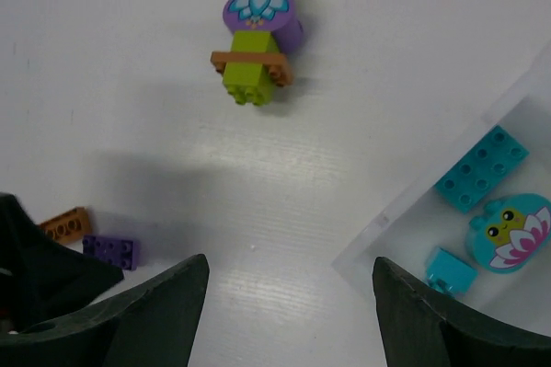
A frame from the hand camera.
Where the shallow white divided tray seen at (x=543, y=298) is the reference, is the lime green lego seen at (x=246, y=40) right or left of it in the photo? Left
To keep away from the orange plastic brick seen at (x=68, y=227), should the gripper head left or head right? Right
To land on the shallow white divided tray seen at (x=543, y=298), should the orange plastic brick seen at (x=68, y=227) move up or down on screen? Down
